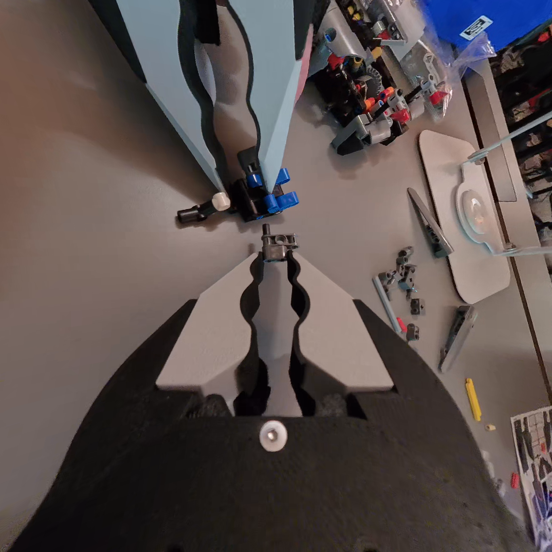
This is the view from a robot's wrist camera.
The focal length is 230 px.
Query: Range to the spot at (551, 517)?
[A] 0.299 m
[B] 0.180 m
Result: [A]
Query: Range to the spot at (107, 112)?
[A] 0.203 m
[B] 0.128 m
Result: [B]
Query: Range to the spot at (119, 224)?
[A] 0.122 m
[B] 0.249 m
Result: [A]
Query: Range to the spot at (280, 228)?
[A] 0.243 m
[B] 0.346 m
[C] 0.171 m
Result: [C]
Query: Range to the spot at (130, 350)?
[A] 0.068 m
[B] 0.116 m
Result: [B]
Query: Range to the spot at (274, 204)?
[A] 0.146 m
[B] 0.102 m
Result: [A]
